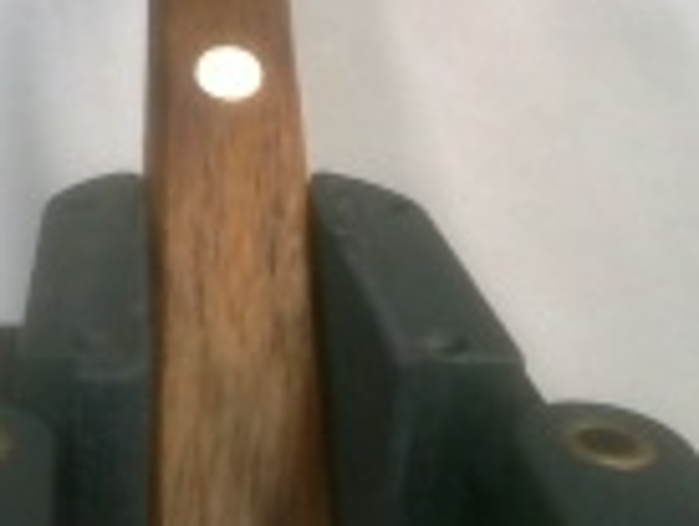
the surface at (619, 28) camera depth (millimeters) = 202
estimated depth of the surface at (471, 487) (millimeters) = 76
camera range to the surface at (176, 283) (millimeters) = 85
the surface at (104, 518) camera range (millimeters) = 71
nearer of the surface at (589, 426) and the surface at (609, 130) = surface at (589, 426)
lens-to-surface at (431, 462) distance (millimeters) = 75
